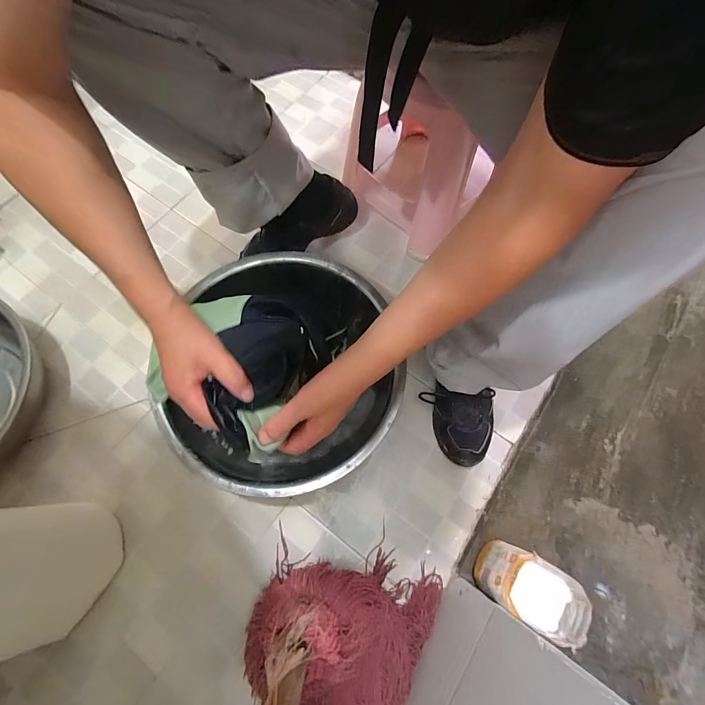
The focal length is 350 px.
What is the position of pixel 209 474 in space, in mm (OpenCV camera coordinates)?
(-197, 168, 489)

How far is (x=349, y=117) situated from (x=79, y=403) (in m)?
0.884

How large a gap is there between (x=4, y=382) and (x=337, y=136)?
2.889ft

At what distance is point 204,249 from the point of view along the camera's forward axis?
0.757 metres

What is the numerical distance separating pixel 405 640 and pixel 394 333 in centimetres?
42.5

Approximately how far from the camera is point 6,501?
580 millimetres

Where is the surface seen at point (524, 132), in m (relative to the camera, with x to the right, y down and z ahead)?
(0.129, -0.165, 0.266)

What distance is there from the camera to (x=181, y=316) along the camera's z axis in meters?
0.370

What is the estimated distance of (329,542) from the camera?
0.574 m

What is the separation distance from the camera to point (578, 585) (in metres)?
0.448

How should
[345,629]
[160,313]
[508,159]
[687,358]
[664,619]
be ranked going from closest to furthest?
[508,159] → [160,313] → [345,629] → [664,619] → [687,358]

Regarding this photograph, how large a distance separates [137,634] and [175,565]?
98 millimetres

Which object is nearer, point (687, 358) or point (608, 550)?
point (608, 550)

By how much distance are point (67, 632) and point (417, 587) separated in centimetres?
50.9

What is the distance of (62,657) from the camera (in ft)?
1.652

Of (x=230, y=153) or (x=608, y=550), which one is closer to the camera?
(x=230, y=153)

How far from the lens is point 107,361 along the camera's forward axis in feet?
2.196

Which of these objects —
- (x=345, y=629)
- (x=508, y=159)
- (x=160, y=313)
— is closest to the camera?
(x=508, y=159)

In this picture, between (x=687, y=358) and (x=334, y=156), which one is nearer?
(x=687, y=358)

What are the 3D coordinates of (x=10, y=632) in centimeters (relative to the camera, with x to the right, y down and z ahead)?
(-42.5, 34.8, 44.0)

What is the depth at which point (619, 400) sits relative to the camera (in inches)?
25.54

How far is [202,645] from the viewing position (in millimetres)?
522

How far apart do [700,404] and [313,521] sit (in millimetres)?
725
